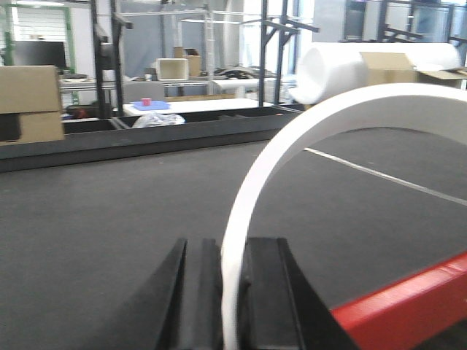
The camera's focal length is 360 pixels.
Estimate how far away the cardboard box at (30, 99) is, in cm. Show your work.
True size: about 18.7 cm
Edge pixels: (30, 66), (32, 142)
Apparent size = sqrt((32 - 30)^2 + (142 - 66)^2) = 76 px
Distance = focal length * true size / apparent size = 360 * 18.7 / 76 = 88.6 cm
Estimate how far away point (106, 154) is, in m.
1.15
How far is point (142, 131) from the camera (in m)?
1.14
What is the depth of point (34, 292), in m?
0.51
